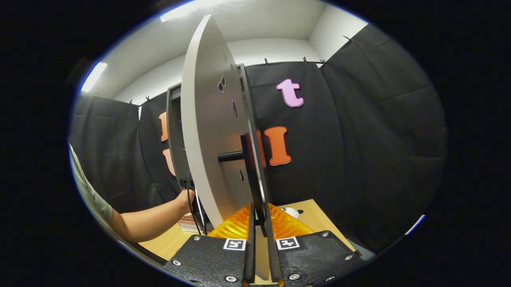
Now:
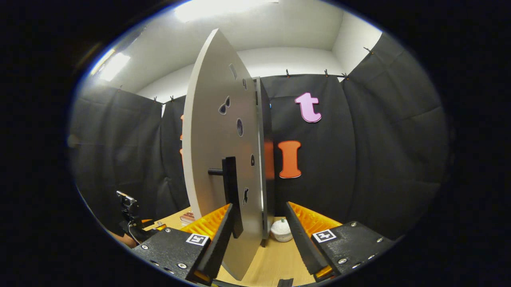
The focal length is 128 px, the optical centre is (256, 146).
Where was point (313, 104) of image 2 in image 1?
[295, 89]
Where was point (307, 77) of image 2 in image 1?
[287, 64]
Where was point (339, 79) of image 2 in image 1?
[318, 66]
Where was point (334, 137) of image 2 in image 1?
[319, 120]
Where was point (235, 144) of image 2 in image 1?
[235, 127]
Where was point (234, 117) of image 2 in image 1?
[230, 99]
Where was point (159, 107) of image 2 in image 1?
[136, 110]
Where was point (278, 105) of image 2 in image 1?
[259, 93]
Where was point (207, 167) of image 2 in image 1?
[216, 153]
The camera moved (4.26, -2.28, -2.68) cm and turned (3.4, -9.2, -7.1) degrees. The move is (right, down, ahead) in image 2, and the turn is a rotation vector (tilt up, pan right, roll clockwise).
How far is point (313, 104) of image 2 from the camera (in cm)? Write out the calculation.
Same point in image 1: (295, 89)
Lens distortion: too large to triangulate
Depth ≈ 71.9 cm
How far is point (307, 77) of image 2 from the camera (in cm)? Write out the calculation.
Same point in image 1: (287, 64)
Lens distortion: too large to triangulate
Depth ≈ 72.3 cm
